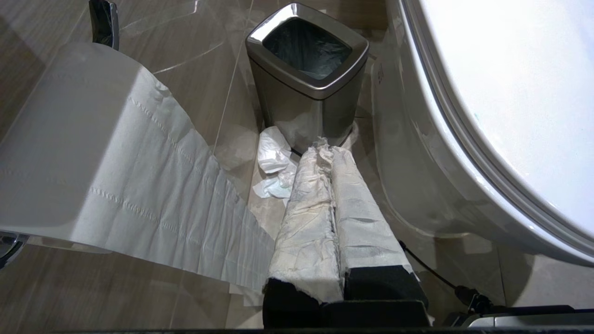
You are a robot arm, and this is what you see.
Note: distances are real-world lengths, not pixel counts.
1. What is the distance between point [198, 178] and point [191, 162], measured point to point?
The distance is about 20 mm.
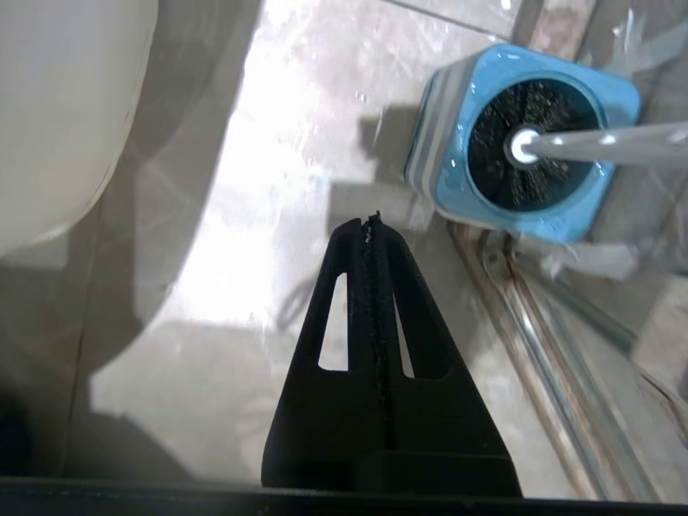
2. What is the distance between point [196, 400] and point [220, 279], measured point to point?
The distance is about 148 mm.
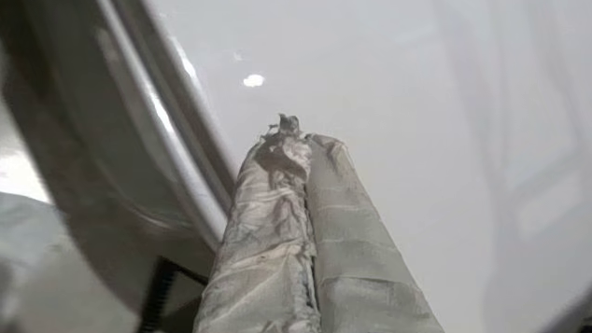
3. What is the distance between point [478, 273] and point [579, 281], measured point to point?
The distance is about 89 mm.
